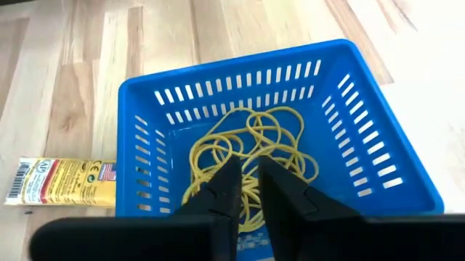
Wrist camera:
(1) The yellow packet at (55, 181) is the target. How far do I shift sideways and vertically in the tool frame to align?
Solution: Left: 13.2 cm; down: 3.6 cm.
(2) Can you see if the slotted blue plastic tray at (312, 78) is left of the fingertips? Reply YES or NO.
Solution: NO.
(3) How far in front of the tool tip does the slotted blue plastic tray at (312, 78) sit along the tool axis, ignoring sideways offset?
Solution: Approx. 7.9 cm.
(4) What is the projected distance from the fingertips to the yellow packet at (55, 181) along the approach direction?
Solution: Approx. 4.3 cm.
